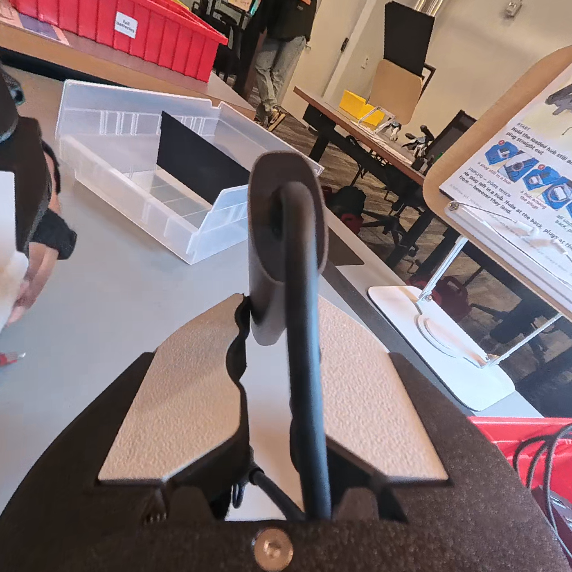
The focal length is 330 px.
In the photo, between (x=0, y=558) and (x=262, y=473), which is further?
(x=262, y=473)

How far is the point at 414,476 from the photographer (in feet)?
0.200

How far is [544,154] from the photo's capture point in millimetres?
412

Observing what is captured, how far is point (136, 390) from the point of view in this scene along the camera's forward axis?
0.078 meters

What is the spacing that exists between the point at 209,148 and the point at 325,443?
1.518 ft

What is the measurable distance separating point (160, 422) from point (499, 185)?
18.99 inches

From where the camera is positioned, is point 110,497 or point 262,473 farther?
point 262,473

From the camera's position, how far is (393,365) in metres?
0.090

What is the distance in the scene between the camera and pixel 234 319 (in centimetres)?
10.8

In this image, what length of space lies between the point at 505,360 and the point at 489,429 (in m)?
2.449

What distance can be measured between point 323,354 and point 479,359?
1.651 feet

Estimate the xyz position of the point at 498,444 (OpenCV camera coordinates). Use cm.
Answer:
(16.3, 12.3, 25.0)

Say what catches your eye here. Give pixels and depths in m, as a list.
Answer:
- rigid hub [269, 240]: 0.074 m

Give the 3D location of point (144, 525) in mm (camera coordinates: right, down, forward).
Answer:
(-22, 38, 48)

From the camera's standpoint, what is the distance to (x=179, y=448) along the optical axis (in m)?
0.064

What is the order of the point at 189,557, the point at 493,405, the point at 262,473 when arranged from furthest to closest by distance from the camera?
the point at 493,405
the point at 262,473
the point at 189,557

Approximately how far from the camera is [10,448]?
174 mm

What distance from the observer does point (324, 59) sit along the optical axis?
17.035ft
